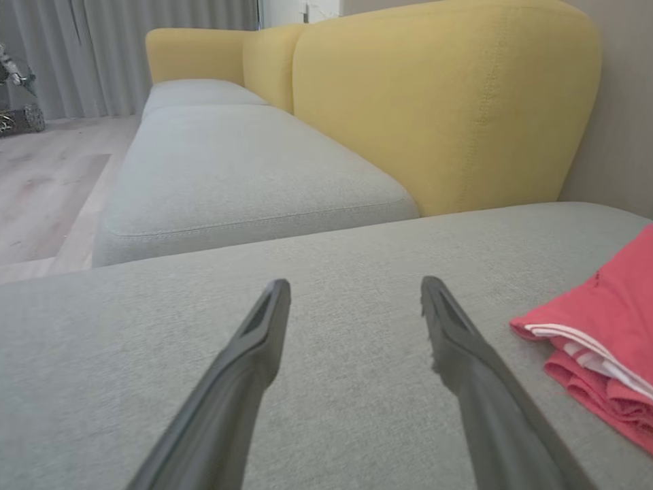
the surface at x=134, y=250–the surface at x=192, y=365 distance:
0.329 m.
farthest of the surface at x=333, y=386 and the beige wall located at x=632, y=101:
The beige wall located at x=632, y=101.
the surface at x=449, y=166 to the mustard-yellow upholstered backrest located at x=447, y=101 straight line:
0.114 m.
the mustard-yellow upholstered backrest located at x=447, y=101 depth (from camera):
0.591 m.
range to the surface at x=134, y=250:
0.487 m.
